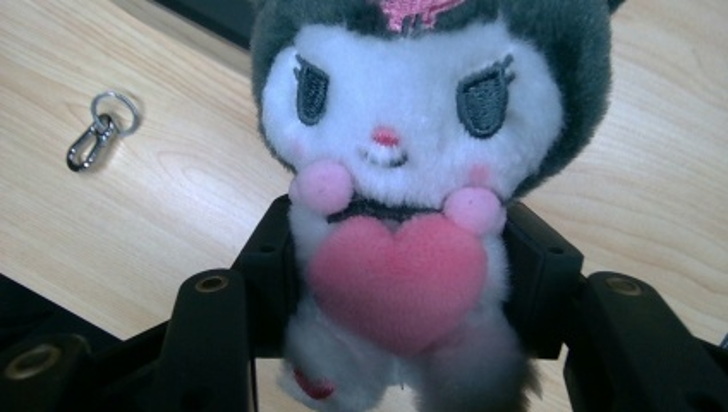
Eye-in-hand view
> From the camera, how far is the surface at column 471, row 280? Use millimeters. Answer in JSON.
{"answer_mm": 74}
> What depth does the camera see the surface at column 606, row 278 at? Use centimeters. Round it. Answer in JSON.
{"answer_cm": 7}
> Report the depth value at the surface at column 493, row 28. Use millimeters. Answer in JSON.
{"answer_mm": 65}
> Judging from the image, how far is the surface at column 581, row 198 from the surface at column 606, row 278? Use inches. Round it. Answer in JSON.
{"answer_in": 8}
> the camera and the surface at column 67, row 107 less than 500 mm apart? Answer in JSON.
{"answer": true}
